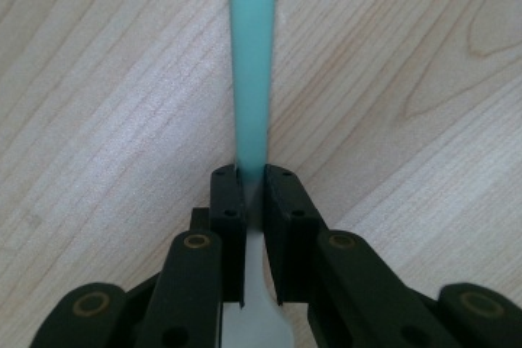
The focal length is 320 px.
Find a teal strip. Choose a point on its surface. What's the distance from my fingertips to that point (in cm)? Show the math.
Where the fingertips would meet: pixel (247, 192), depth ~ 11.2 cm
Teal strip: pixel (250, 109), depth ~ 10.0 cm
Ahead = object depth - fingertip depth = 10.0 - 11.2 = -1.2 cm
Right of the fingertips ~ 0.0 cm
Down from the fingertips ~ -2.7 cm
Distance = sqrt(ahead**2 + right**2 + down**2) = sqrt((-1.2)**2 + 0.0**2 + (-2.7)**2) = 3.0 cm
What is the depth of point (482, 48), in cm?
9.9
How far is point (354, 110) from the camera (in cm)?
10.3
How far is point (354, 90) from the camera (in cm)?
10.2
